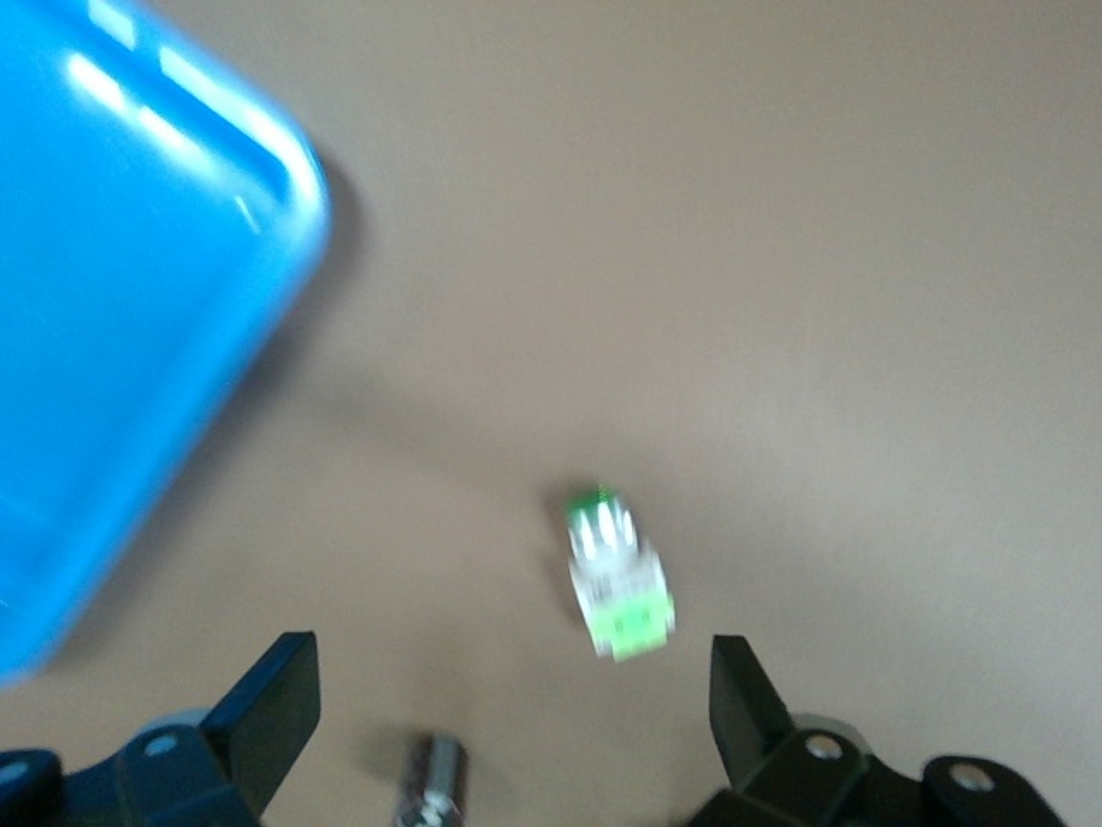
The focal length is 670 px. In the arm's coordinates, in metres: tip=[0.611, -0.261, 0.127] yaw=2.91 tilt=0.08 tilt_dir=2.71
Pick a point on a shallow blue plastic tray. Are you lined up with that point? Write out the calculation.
Shallow blue plastic tray: pixel (166, 205)
Going straight down, the gripper lands at: (509, 530)
Offset right in the picture ≈ -0.136 m
Offset up in the picture ≈ 0.141 m
Picture right, in the arm's axes = (cos(yaw), sin(yaw)) = (cos(2.91), sin(2.91)) = (-0.973, 0.230)
Picture up, in the arm's axes = (-sin(yaw), cos(yaw)) = (-0.230, -0.973)
Move = offset right * picture right + offset up * picture up = -0.136 * (-0.973, 0.230) + 0.141 * (-0.230, -0.973) = (0.100, -0.168) m
Target = tip + move = (0.611, -0.261) + (0.100, -0.168) = (0.711, -0.429) m
Distance to move = sqrt(0.100^2 + (-0.168)^2) = 0.196 m
Lined up (within 0.02 m)? 0.196 >= 0.02, so no
